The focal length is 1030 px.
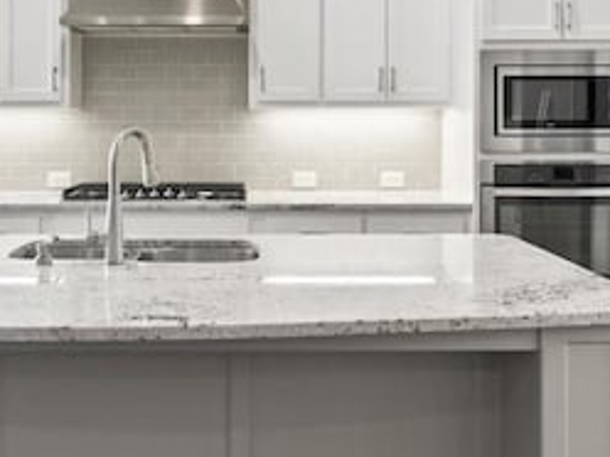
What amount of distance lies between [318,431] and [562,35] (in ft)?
8.86

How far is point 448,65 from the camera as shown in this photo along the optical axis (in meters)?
4.85

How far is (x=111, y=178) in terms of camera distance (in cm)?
254

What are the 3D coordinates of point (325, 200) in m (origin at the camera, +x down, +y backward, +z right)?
(-0.13, -4.70, 0.09)

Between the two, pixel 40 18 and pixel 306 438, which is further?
pixel 40 18

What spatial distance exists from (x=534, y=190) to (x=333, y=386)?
7.91ft

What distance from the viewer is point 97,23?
14.9 ft

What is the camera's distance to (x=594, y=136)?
15.2ft

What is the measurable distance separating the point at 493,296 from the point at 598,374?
0.83 ft

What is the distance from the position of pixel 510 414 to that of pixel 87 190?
292cm

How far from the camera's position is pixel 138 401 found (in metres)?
2.45

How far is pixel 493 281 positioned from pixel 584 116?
2.48 m

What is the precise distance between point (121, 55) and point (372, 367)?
3.10 m

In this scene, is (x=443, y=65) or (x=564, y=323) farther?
(x=443, y=65)

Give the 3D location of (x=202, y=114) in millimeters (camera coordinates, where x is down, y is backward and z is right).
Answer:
(-584, -5190, -521)

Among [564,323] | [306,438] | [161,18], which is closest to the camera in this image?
[564,323]

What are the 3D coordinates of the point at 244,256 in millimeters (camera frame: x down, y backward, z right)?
(74, -2813, -165)

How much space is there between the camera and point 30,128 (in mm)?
5153

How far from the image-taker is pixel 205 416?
96.9 inches

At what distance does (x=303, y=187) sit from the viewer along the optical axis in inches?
206

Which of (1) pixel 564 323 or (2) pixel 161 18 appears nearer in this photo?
(1) pixel 564 323

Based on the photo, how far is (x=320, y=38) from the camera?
15.7ft

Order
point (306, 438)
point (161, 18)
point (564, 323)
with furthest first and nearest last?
1. point (161, 18)
2. point (306, 438)
3. point (564, 323)
